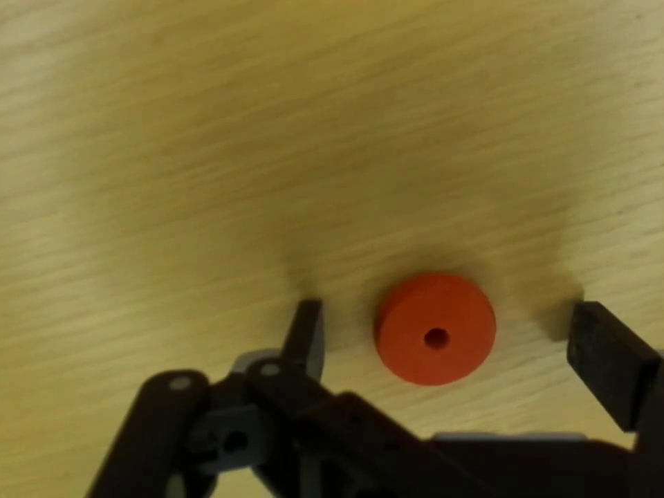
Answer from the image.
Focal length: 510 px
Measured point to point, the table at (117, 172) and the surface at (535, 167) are 4.6 inches apart.
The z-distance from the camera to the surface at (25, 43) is 5.1 inches.
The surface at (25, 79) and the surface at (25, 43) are 0.3 inches apart.
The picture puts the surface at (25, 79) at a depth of 5.2 inches.
